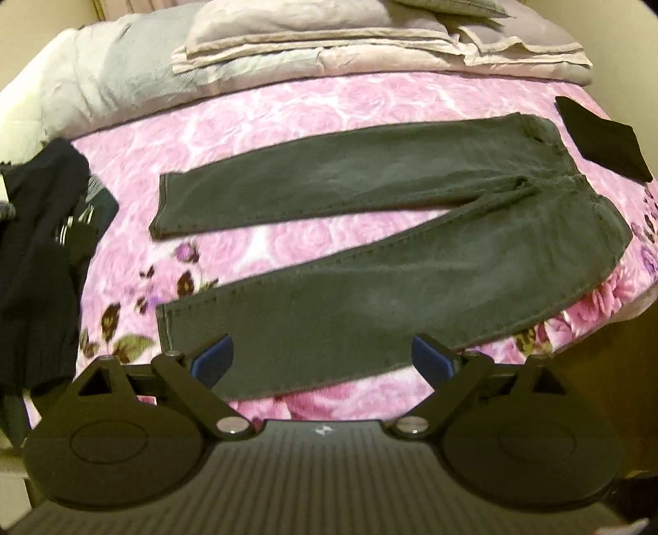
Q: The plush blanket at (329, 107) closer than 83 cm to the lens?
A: yes
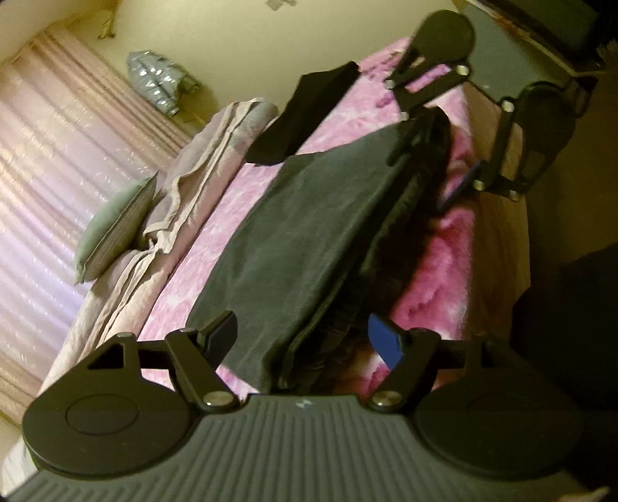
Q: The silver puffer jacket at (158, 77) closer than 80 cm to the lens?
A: no
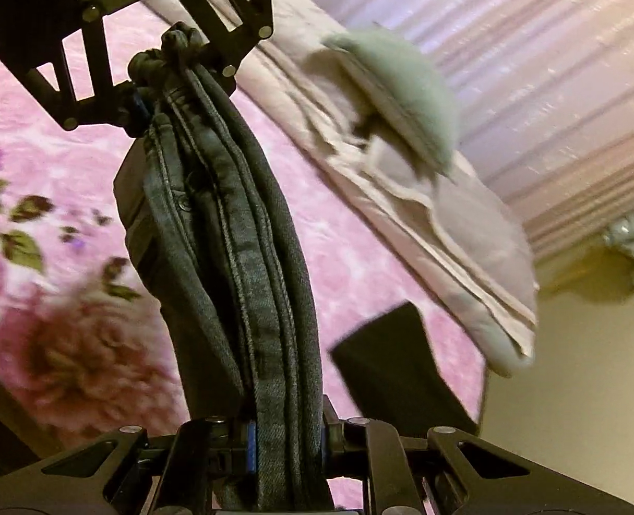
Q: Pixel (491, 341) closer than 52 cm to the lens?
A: no
